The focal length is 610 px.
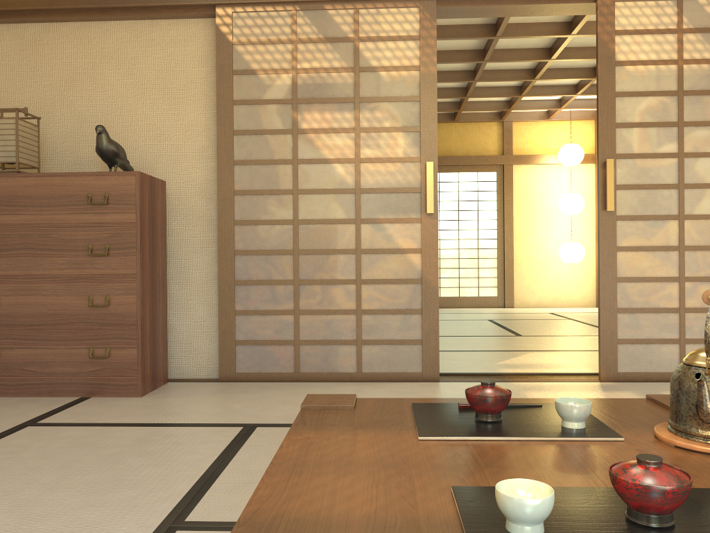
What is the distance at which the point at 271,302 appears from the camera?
3.69 m

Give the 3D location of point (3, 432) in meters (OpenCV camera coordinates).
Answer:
(-1.47, 0.69, 2.58)

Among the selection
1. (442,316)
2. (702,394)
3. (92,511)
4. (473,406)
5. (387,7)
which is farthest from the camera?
(442,316)

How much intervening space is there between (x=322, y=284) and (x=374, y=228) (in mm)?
451

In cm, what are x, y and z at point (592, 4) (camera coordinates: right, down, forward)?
(141, -156, 365)

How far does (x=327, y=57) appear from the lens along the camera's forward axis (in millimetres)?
3672

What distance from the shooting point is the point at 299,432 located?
1.28 m

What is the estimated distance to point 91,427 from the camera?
2631mm

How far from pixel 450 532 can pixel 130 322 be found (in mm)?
2769

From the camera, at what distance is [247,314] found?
3.69 metres

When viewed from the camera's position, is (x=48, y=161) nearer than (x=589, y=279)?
Yes

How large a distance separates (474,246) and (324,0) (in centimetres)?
644

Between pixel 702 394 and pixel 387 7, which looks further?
pixel 387 7

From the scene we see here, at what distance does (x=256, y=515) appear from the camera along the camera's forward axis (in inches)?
33.7

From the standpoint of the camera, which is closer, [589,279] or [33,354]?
[33,354]

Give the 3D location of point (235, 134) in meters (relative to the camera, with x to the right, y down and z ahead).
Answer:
(-0.72, -0.79, 3.70)

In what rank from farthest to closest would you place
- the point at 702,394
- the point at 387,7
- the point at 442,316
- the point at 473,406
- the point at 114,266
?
the point at 442,316
the point at 387,7
the point at 114,266
the point at 473,406
the point at 702,394

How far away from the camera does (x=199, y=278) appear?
381cm

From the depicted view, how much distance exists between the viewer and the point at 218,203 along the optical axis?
370 cm

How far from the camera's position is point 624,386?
11.2ft

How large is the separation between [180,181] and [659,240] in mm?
2894

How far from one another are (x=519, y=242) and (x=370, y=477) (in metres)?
8.96

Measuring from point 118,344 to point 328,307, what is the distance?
1.18m
